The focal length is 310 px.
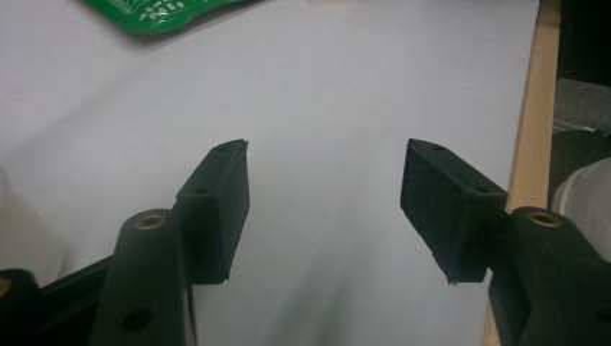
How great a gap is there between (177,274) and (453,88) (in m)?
0.226

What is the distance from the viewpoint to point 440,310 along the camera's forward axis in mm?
129

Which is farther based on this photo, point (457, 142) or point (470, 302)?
point (457, 142)

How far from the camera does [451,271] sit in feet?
0.269

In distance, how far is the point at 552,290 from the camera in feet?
0.176

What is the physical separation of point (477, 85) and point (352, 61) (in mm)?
94

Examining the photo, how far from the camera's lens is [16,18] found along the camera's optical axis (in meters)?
0.273

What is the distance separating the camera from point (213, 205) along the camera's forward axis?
0.247ft

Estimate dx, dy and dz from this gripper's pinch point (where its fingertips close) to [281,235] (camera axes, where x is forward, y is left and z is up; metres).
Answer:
(0.041, 0.016, -0.034)

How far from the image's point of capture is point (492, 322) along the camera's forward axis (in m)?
0.127

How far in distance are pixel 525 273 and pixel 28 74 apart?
30.4 centimetres

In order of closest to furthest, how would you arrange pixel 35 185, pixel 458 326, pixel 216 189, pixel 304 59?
pixel 216 189
pixel 458 326
pixel 35 185
pixel 304 59

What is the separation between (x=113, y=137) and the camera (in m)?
0.184

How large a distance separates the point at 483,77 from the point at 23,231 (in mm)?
283

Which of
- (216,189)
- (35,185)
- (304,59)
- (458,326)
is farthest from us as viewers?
(304,59)

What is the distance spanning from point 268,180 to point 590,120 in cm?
139.5

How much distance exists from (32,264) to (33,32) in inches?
9.39

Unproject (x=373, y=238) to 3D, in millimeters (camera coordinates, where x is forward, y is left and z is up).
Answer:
(149, -32, -31)

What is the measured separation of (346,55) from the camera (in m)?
0.247

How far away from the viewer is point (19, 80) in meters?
0.217

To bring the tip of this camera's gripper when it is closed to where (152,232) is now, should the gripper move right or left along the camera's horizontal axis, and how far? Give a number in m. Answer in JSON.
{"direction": "left", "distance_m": 0.039}

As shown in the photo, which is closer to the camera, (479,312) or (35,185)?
(479,312)

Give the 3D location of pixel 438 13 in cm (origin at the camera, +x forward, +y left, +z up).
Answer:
(30.0, -12.8, 15.4)

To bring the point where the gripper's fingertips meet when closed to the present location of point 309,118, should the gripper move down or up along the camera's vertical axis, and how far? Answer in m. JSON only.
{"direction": "up", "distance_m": 0.030}

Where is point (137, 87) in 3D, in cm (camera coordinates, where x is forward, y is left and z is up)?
(21.5, 11.6, 5.9)

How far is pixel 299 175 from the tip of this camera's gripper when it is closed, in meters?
0.065

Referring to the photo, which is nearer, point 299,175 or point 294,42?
point 299,175
